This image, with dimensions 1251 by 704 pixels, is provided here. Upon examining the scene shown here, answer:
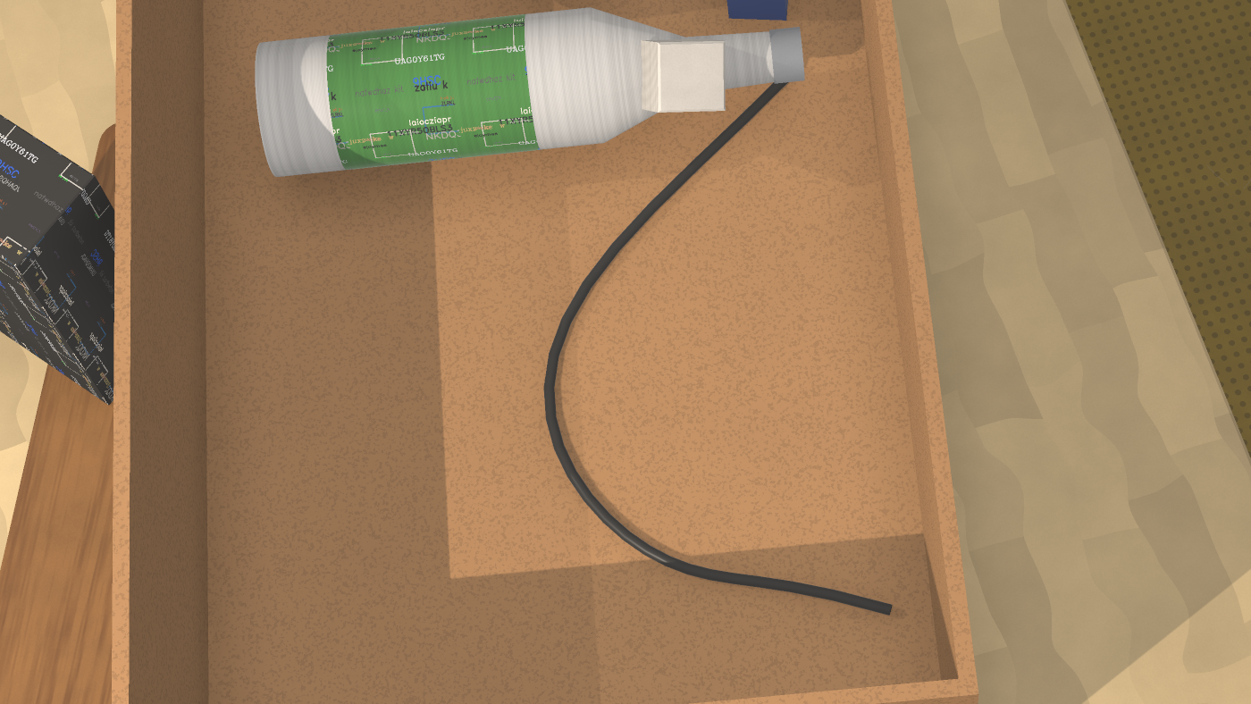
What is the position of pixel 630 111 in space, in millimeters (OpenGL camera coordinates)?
(3, 133, -1545)

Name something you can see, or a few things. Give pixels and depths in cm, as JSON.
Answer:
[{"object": "cube", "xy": [683, 75], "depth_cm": 150.8}]

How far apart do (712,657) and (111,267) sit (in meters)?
0.377

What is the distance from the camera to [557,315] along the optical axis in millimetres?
1549

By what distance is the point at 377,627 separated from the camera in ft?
4.871

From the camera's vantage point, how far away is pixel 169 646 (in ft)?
4.586

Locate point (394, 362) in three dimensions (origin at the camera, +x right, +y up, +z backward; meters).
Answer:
(-0.128, -0.006, -1.547)

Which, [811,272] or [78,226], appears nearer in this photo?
[78,226]

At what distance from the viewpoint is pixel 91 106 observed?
64.41 inches

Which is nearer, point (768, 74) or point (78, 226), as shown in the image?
point (78, 226)

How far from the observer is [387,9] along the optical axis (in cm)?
163.9

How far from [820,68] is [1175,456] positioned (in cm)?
30.3

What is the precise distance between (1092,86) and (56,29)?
0.608 m

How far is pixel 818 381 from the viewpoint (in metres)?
1.519

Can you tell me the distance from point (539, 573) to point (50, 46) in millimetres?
451

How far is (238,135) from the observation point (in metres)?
1.614

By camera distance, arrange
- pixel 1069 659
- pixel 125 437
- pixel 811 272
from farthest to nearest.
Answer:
pixel 811 272 → pixel 1069 659 → pixel 125 437

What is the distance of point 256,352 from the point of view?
1.557m
